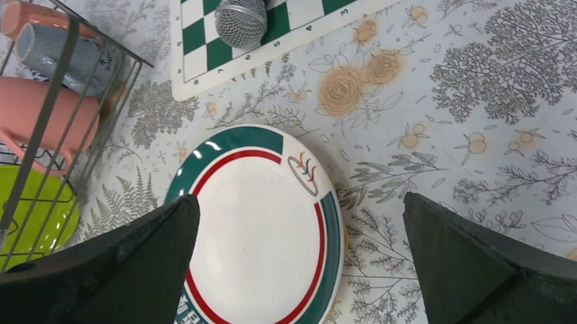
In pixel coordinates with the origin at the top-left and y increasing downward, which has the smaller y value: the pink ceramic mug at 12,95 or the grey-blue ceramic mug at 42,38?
the grey-blue ceramic mug
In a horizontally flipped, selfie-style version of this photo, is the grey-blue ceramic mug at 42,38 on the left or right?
right
